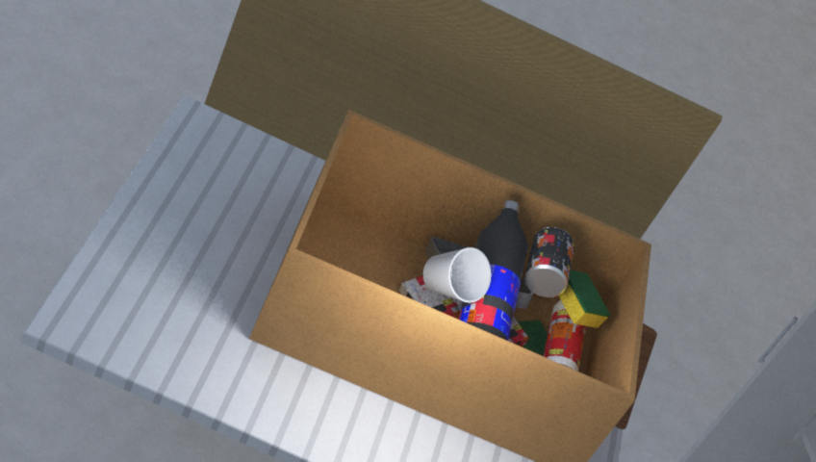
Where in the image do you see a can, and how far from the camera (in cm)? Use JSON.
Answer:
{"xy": [549, 262], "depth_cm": 236.7}

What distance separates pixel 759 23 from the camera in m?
5.555

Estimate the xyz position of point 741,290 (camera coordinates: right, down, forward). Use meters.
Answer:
(1.030, 0.183, 4.279)

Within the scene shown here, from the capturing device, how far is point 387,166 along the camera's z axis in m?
2.514

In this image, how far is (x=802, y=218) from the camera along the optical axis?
4.680 metres

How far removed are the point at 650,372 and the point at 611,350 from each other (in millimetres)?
1479

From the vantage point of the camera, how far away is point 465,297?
7.484 feet

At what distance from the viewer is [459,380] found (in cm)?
226.1

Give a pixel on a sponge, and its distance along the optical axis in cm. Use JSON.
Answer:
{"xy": [583, 300], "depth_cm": 242.7}

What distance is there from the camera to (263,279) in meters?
2.410

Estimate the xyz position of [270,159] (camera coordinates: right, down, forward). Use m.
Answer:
(-0.261, -0.137, 2.638)

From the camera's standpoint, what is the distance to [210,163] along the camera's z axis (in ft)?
8.426

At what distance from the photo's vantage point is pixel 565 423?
2274 mm

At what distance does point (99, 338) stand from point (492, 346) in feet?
2.040

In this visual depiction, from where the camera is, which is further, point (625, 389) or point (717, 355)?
point (717, 355)

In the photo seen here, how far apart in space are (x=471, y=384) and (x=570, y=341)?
0.859 feet

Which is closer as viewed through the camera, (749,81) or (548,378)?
(548,378)

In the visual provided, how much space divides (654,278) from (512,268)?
75.32 inches

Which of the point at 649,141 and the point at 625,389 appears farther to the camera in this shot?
the point at 649,141
